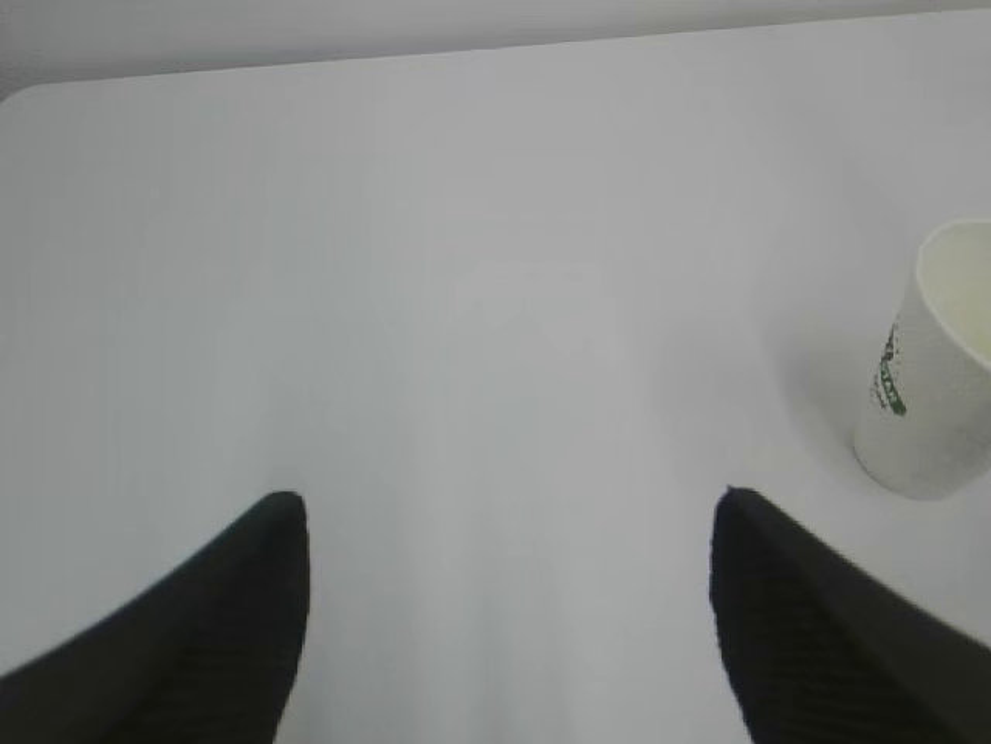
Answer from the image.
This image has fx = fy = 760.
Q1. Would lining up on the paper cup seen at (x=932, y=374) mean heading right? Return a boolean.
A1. True

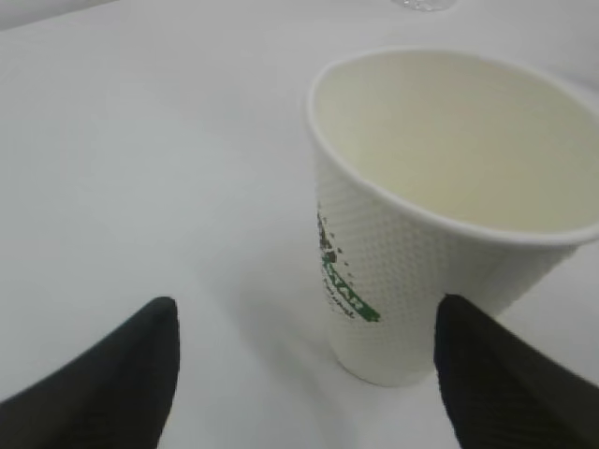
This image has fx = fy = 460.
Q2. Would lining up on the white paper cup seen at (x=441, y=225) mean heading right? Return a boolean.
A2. True

